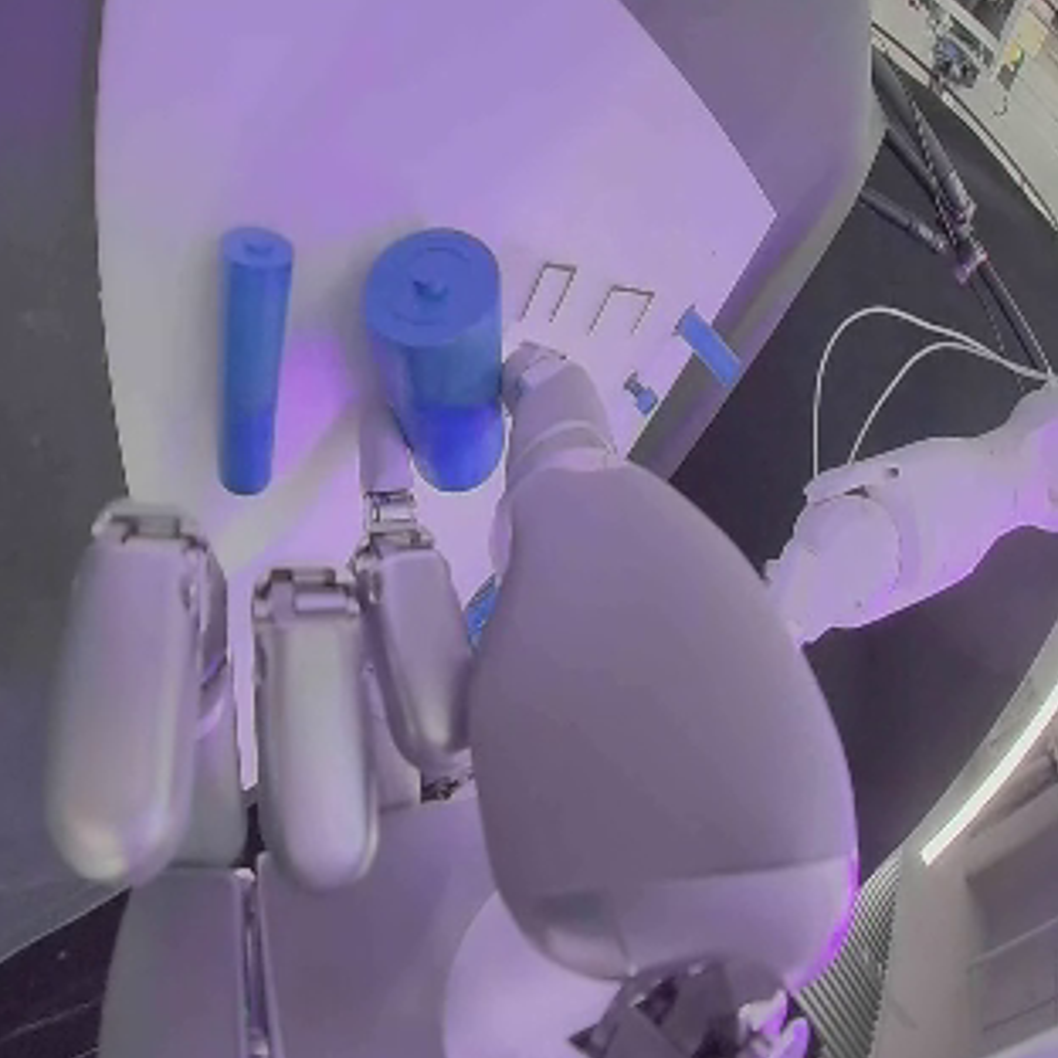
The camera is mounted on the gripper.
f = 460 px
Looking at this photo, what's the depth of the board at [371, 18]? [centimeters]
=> Approximately 6.5 cm.
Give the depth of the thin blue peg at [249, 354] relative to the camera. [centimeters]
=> Depth: 8.0 cm.
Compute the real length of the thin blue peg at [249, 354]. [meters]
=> I'd put the thin blue peg at [249, 354] at 0.049 m.
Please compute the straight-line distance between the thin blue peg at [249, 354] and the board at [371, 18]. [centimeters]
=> approx 5.8 cm
